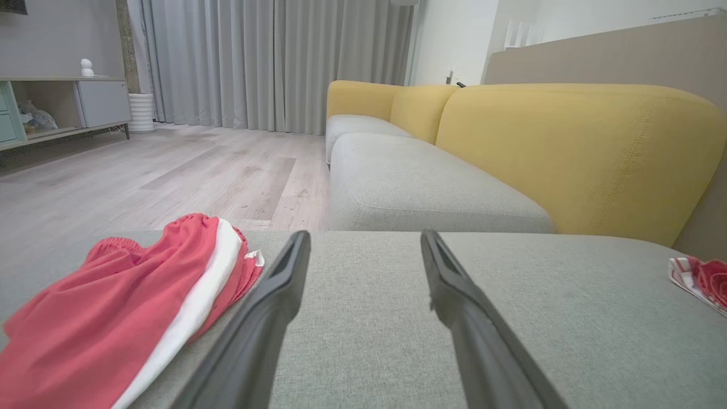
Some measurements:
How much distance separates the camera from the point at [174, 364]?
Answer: 7.6 inches
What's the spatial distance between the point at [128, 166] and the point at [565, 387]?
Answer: 89.3 inches
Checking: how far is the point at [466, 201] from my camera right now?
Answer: 27.3 inches
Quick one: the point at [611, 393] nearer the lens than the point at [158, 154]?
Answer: yes
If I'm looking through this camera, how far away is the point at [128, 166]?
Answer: 67.2 inches
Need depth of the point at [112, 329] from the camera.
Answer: 7.0 inches
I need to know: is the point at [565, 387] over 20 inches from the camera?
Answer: no
